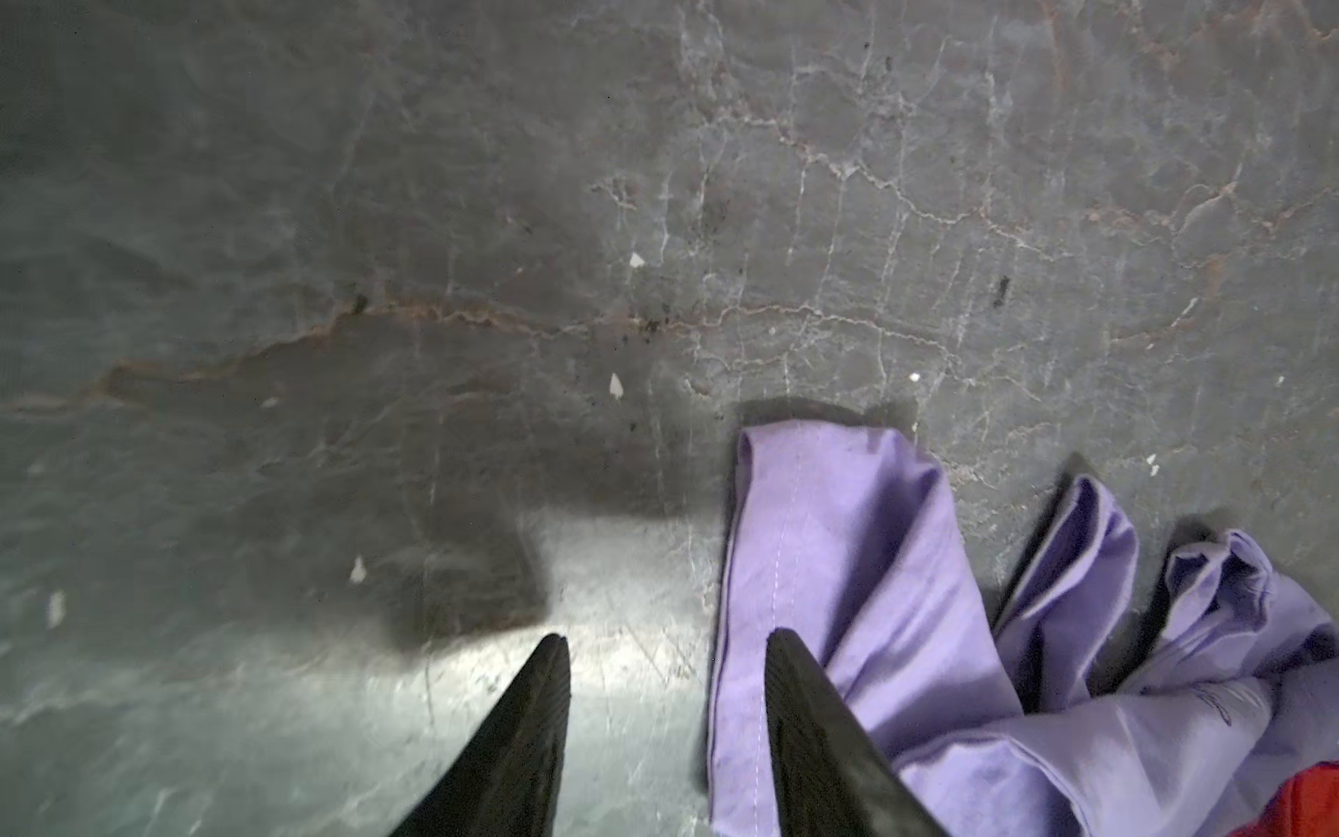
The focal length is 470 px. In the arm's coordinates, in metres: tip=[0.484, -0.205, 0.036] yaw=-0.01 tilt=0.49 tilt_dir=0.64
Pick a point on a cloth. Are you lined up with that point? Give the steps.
Cloth: at (1169, 757)
Going straight down, the gripper lands at: (633, 614)
Offset right in the picture: about 0.198 m
Offset up in the picture: about -0.088 m
Picture right, in the arm's axes = (cos(yaw), sin(yaw)) = (cos(-0.01), sin(-0.01)) = (1.000, -0.010)
Picture up, in the arm's axes = (-sin(yaw), cos(yaw)) = (0.010, 1.000)
Move = offset right * picture right + offset up * picture up = 0.198 * (1.000, -0.010) + (-0.088) * (0.010, 1.000) = (0.197, -0.090) m
New position = tip + move = (0.484, -0.205) + (0.197, -0.090) = (0.681, -0.295) m
Length of the move = sqrt(0.197^2 + (-0.090)^2) = 0.217 m
Lined up (within 0.02 m)? 0.217 >= 0.02, so no
